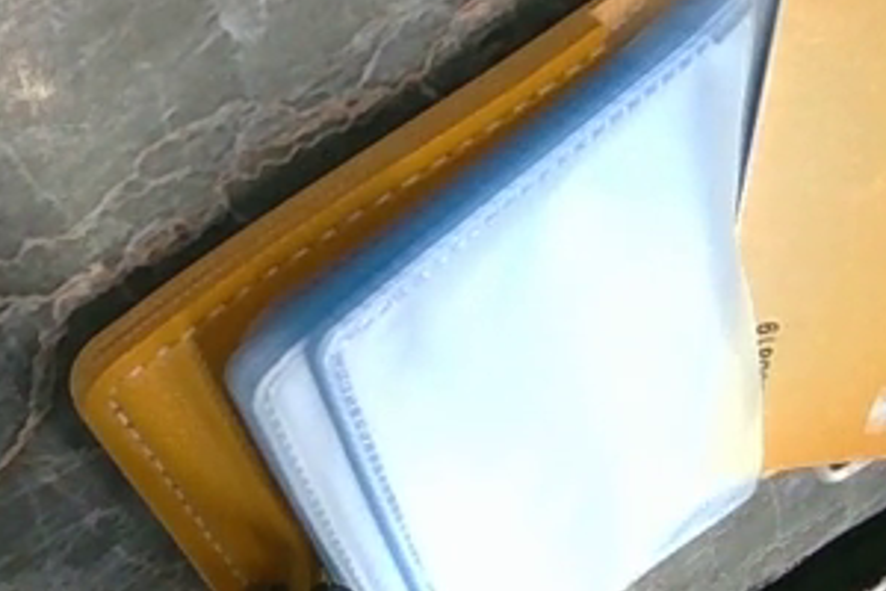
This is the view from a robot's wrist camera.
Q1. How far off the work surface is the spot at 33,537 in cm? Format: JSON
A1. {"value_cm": 0.0}

